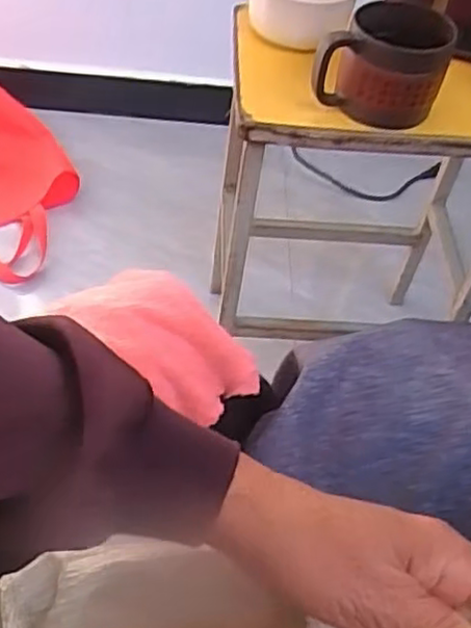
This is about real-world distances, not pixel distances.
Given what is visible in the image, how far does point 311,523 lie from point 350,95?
518mm

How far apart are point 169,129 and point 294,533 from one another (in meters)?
1.311

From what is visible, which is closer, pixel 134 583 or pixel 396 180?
pixel 134 583

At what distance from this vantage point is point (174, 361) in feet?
1.621

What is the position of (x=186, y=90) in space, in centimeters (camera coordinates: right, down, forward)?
(-9.9, -43.3, 146.0)

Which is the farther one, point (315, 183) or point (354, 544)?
point (315, 183)

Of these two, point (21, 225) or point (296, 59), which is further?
point (21, 225)

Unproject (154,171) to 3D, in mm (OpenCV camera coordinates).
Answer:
(-160, -275, 1427)

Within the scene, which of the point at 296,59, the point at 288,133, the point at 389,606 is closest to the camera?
the point at 389,606

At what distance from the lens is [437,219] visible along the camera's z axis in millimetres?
1090

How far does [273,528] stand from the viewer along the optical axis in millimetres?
291

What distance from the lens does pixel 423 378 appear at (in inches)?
24.63

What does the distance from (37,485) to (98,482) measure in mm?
34

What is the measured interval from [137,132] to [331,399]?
103.0cm

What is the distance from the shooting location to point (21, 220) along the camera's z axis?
123.7 centimetres

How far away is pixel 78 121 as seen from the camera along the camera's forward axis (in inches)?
59.36

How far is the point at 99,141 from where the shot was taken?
4.951ft

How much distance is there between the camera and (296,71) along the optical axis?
81.5cm

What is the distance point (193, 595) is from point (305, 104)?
0.516 m

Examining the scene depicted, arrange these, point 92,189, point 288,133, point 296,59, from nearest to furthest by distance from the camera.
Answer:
point 288,133 → point 296,59 → point 92,189

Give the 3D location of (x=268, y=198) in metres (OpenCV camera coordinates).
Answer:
(0.064, -0.228, 1.476)

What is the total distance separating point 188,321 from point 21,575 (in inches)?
8.20

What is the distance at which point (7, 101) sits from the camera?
1389 mm
